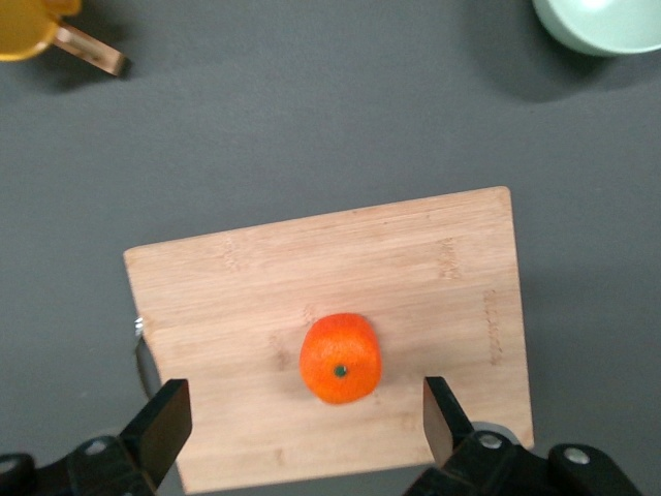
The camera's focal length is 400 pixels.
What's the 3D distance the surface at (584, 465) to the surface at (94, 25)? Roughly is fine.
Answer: roughly 42 cm
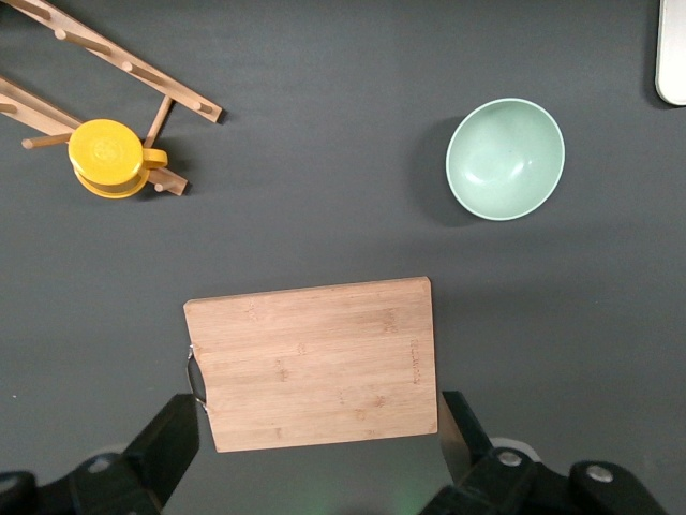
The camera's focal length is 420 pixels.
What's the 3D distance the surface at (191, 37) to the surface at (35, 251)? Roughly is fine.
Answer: roughly 35 cm
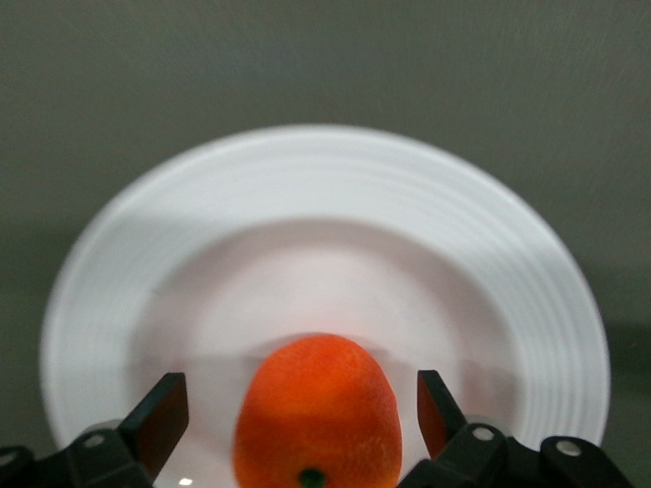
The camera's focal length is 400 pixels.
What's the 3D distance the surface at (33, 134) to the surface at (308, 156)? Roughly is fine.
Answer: roughly 12 cm
